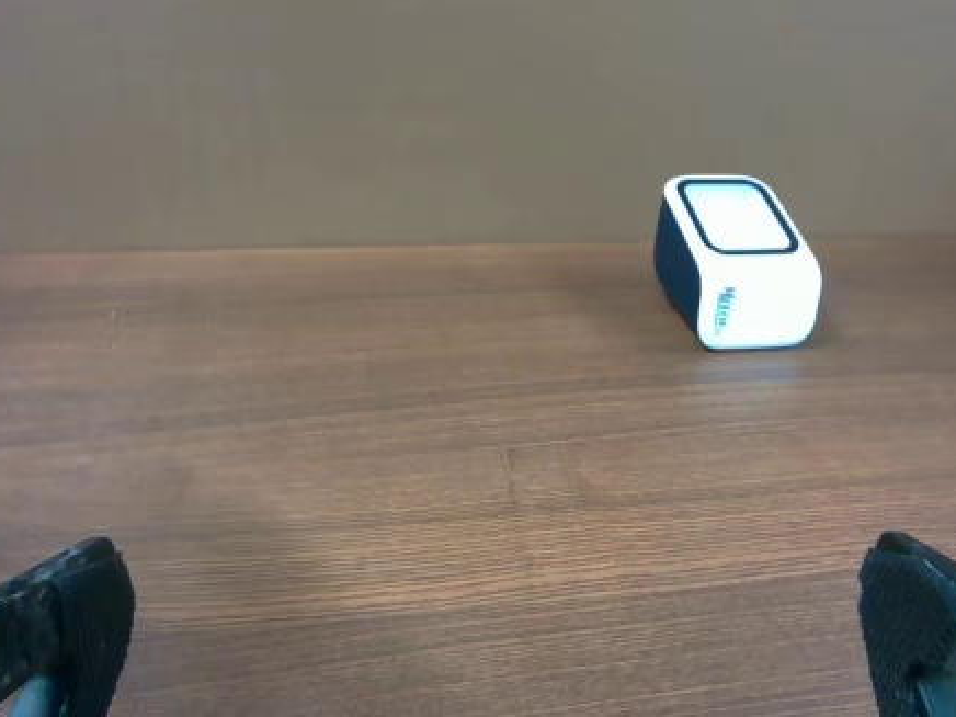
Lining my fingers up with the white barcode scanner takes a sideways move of 6.1 in to the right.
